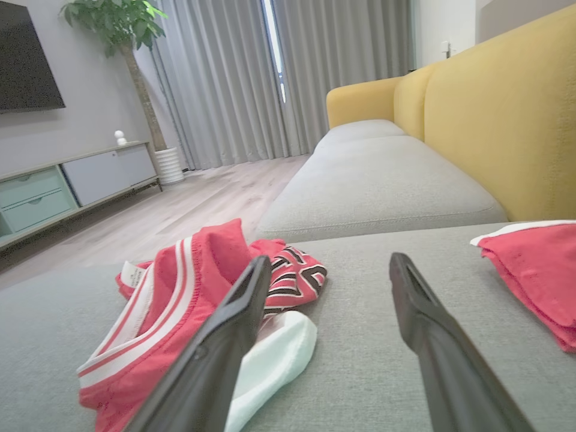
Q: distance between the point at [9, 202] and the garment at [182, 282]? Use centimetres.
221.9 cm
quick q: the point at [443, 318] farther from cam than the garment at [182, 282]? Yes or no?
No.
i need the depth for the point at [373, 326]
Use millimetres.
About 246 mm.
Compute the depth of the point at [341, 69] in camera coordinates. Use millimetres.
3400 mm or so.
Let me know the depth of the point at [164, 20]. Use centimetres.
That's 360.5 cm.
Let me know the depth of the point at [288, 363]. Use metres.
0.211 m from the camera.
